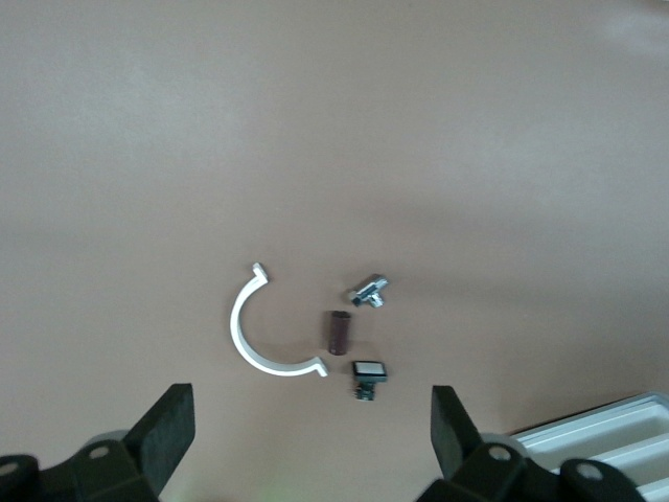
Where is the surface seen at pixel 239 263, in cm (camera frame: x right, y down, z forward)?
(-14.0, 1.1, 58.2)

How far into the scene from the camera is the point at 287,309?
0.606 metres

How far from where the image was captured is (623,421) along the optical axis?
699 millimetres

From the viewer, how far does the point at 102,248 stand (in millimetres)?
557

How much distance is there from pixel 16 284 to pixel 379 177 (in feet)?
1.733

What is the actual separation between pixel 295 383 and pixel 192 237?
27.3 centimetres

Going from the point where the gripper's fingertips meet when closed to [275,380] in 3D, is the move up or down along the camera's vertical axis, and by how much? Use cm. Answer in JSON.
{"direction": "down", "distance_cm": 13.2}

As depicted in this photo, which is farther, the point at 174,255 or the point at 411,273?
the point at 411,273

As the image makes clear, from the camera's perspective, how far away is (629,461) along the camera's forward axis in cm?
62.8

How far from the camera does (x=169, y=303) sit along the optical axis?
585mm

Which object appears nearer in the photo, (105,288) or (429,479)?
(105,288)

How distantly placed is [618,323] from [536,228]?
23.5cm

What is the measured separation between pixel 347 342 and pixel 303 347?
0.068 metres

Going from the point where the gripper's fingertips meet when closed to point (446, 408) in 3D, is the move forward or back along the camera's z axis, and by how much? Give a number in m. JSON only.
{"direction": "back", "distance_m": 0.033}

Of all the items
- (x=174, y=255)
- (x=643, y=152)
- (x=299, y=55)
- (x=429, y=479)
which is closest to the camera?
(x=299, y=55)

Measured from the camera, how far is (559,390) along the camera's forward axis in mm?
695

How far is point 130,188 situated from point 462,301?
51.0 cm

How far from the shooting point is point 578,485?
0.092m

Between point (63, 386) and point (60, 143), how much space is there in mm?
352

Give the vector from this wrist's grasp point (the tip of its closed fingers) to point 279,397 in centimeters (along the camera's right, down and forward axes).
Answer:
(-8.2, 16.3, 47.6)

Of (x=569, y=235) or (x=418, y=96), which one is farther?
(x=569, y=235)

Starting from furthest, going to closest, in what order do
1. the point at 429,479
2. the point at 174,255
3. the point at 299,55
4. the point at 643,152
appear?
the point at 429,479
the point at 643,152
the point at 174,255
the point at 299,55

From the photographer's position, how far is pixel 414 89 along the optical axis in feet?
1.805

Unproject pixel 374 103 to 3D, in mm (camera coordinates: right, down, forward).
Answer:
(50, -207, 549)

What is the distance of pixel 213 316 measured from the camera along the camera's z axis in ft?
1.958

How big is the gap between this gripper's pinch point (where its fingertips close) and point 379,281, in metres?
0.435

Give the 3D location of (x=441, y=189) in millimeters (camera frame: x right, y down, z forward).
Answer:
(151, -95, 588)
